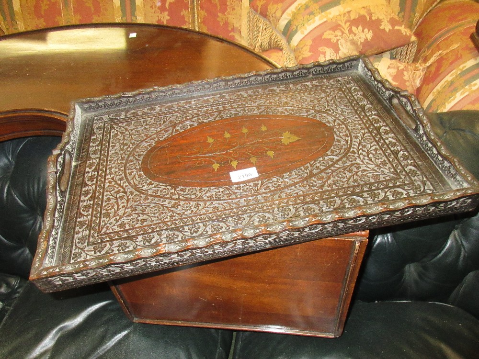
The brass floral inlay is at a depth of 0.680 meters.
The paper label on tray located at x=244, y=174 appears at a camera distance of 0.637 meters.
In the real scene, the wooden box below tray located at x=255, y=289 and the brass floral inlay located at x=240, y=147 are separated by 0.202 meters, point to point.
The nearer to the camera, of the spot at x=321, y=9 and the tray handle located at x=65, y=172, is the tray handle located at x=65, y=172.
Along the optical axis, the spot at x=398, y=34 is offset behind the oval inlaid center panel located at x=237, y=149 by 0.325 meters.
